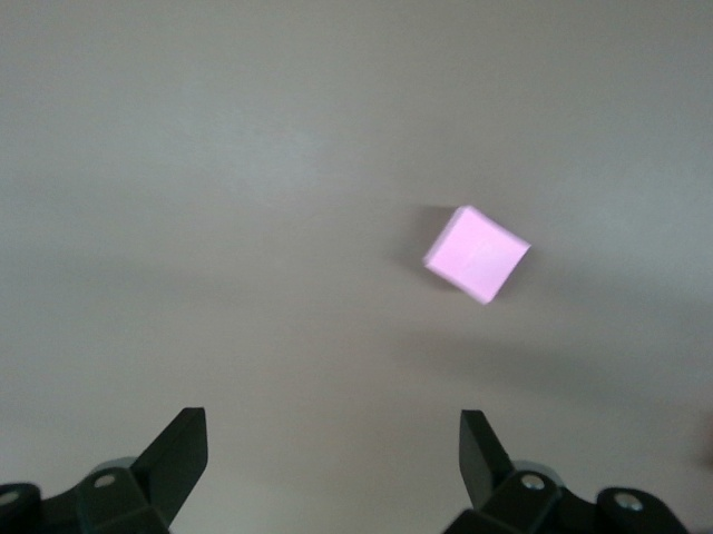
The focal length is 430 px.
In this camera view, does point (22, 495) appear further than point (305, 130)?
No

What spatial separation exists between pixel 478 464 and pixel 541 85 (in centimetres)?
38.4

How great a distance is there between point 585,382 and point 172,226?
459mm

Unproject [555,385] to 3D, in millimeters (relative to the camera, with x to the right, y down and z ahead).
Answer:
(200, 117, 440)

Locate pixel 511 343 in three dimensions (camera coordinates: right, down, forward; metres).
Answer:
(0.155, 0.073, 0.438)

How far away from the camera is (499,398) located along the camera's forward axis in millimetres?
448

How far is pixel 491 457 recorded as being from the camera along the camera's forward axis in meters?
0.119

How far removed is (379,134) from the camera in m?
0.423

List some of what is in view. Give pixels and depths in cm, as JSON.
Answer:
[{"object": "loose pink block", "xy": [477, 253], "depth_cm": 37.0}]

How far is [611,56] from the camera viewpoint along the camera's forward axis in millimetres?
392

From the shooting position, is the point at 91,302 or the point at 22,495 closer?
the point at 22,495

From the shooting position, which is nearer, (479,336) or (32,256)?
(479,336)

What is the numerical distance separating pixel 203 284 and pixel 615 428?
1.498 ft

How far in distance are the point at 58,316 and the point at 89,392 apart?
0.309 feet

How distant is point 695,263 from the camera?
0.409 m

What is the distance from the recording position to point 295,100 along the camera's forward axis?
426 mm

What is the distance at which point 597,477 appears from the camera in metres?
0.449

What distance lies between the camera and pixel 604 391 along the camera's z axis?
435mm
